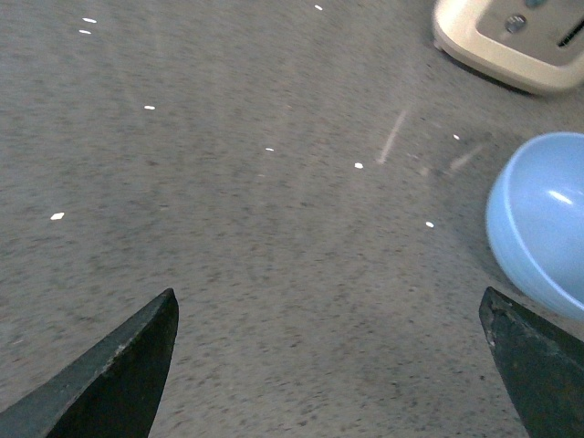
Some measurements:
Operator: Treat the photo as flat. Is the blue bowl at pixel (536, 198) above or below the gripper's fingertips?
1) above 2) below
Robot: 1
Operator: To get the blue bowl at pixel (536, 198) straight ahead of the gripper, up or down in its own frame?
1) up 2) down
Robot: 2
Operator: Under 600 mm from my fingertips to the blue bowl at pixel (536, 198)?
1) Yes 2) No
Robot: 1
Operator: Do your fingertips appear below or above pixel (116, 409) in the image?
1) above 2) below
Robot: 1
